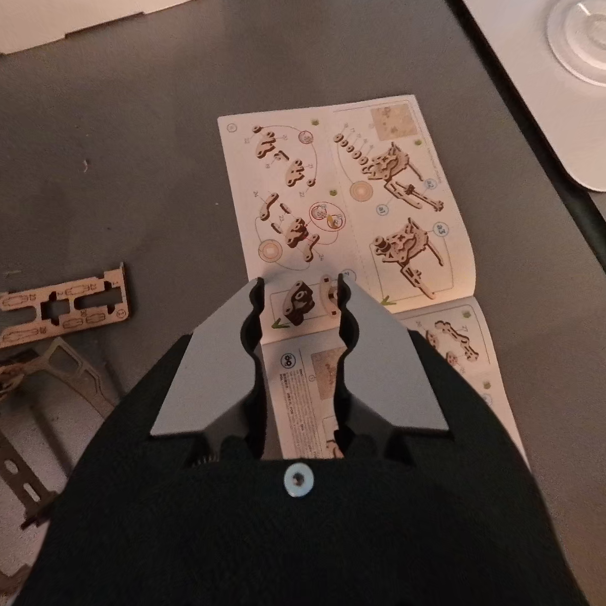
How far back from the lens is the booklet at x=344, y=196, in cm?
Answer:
approximately 15.5cm
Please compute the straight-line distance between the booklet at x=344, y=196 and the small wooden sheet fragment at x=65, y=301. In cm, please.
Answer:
approximately 17.2cm
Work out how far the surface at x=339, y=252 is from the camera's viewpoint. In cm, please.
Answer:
approximately 14.7cm
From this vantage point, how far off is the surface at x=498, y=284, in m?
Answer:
approximately 0.170m
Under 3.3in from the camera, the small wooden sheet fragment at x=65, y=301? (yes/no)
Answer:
no
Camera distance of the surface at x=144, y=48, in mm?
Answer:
approximately 172mm
